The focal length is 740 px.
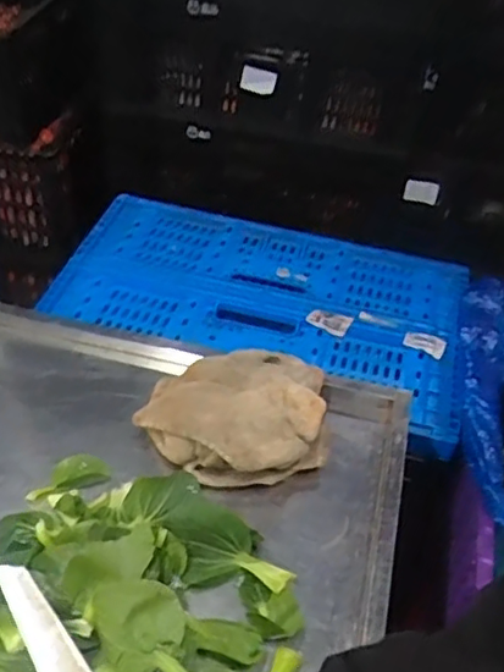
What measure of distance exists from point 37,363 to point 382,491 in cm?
43.4

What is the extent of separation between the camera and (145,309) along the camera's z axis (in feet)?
3.46

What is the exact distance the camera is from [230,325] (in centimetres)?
104.0

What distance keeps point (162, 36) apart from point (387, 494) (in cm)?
90.1

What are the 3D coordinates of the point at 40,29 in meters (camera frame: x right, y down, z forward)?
(-0.382, -0.547, 1.392)

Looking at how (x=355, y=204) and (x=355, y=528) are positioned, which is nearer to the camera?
(x=355, y=528)

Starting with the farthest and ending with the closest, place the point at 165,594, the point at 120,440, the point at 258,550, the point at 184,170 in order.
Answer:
the point at 184,170 > the point at 120,440 > the point at 258,550 > the point at 165,594

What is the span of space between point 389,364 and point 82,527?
517 mm

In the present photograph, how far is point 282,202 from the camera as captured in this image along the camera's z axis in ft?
4.89

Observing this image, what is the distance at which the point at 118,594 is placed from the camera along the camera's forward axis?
0.60 m

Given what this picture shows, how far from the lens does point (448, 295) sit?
3.747 feet

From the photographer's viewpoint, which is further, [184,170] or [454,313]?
[184,170]

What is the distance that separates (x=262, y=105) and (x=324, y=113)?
0.11 m

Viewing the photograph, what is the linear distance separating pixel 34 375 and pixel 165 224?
1.395 feet

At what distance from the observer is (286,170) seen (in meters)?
1.45

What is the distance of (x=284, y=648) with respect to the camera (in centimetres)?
61.6

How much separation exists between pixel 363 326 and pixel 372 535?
403 mm

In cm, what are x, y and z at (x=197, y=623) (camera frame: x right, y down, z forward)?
(-4.8, 25.2, 62.3)

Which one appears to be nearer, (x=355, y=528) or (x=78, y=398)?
(x=355, y=528)

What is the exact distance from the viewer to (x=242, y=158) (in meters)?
1.44

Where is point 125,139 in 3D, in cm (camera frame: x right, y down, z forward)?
(-24.5, -37.2, 146.3)

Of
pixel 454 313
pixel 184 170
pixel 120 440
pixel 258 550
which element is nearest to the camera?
pixel 258 550

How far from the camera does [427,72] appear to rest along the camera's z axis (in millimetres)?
1330
